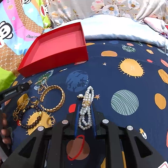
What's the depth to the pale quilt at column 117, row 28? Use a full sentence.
The pale quilt at column 117, row 28 appears at a camera distance of 0.347 m.
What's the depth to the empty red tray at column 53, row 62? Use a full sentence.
The empty red tray at column 53, row 62 appears at a camera distance of 0.203 m.
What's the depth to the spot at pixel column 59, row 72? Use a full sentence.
The spot at pixel column 59, row 72 appears at a camera distance of 0.200 m.
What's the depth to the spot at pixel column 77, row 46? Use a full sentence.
The spot at pixel column 77, row 46 appears at a camera distance of 0.261 m.
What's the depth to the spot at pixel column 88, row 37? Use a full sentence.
The spot at pixel column 88, row 37 appears at a camera distance of 0.307 m.
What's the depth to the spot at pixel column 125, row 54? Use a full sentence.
The spot at pixel column 125, row 54 appears at a camera distance of 0.209 m.
